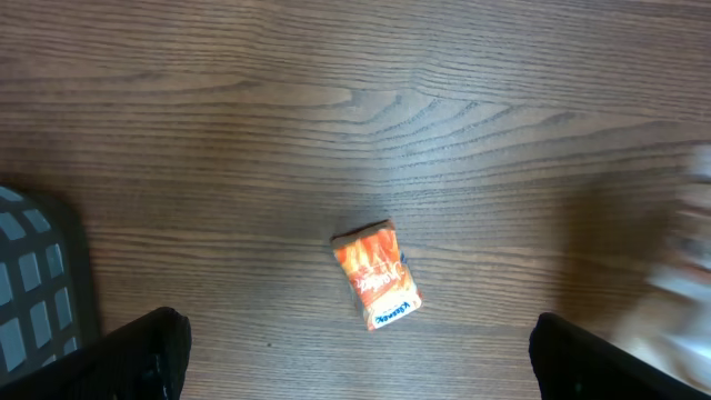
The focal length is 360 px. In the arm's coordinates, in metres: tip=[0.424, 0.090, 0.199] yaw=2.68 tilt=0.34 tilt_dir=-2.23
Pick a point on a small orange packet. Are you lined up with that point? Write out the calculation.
Small orange packet: at (367, 249)
Where the gripper would land: (338, 211)
Error right in the image ≈ 0.021 m
Error up in the image ≈ -0.024 m
Image right, in the arm's axes = (cos(yaw), sin(yaw)) = (cos(2.68), sin(2.68)) = (-0.895, 0.445)
Image up, in the arm's axes = (-sin(yaw), cos(yaw)) = (-0.445, -0.895)
Move = error right × image right + error up × image up = 0.021 × (-0.895, 0.445) + (-0.024) × (-0.445, -0.895) = (-0.008, 0.031) m
New position = tip + move = (0.424, 0.090) + (-0.008, 0.031) = (0.416, 0.121) m
Distance to move = √((-0.008)² + 0.031²) = 0.032 m
Lined up (within 0.02 m)? 0.032 ≥ 0.02, so no
